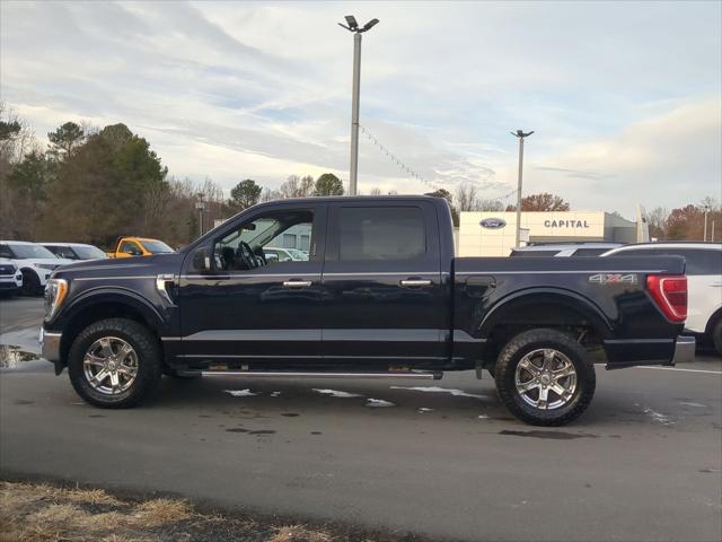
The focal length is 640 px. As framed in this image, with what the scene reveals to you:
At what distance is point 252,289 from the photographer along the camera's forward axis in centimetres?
631

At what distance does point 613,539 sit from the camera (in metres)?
3.79

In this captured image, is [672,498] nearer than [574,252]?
Yes

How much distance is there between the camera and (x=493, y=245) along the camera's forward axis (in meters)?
56.3

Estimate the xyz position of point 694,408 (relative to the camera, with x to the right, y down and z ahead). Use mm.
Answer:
(3660, 1505, 7078)

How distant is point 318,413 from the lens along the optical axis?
6.61 metres

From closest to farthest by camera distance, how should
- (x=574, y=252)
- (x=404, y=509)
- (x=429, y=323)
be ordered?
1. (x=404, y=509)
2. (x=429, y=323)
3. (x=574, y=252)

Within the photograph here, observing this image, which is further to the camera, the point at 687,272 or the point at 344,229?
the point at 687,272

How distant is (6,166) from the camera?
5828 centimetres

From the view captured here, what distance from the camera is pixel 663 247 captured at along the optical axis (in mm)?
10789

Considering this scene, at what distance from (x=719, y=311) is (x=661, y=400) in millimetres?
3671

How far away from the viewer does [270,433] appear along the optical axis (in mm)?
5902

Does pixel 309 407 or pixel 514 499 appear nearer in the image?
pixel 514 499

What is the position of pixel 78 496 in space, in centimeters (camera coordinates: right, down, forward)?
(-183, 146, 418)

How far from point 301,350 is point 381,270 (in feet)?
3.64

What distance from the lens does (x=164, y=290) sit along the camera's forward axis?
21.0 ft

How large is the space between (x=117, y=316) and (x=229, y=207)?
61.7 m

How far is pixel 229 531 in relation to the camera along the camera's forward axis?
3.75 m

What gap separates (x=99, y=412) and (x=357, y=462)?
2.94 meters

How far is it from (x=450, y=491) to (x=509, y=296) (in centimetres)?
219

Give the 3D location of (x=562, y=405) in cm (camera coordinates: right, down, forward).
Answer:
(192, 128, 613)

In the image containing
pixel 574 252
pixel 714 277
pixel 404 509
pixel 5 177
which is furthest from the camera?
pixel 5 177

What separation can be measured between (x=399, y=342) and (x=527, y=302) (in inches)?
49.8
